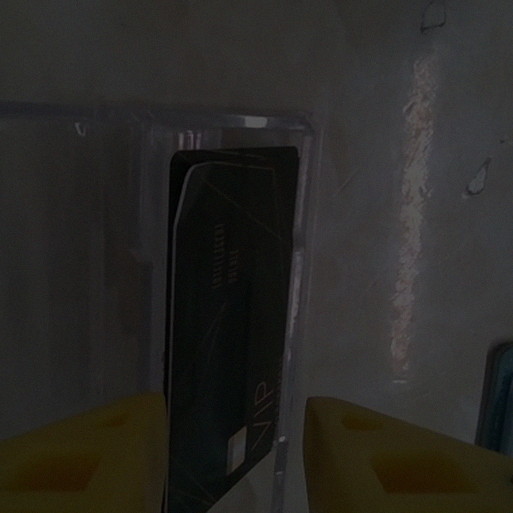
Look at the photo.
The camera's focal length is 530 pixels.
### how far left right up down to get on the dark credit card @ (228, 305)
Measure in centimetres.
0.2 left; 0.3 up

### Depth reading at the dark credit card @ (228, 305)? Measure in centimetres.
12.1

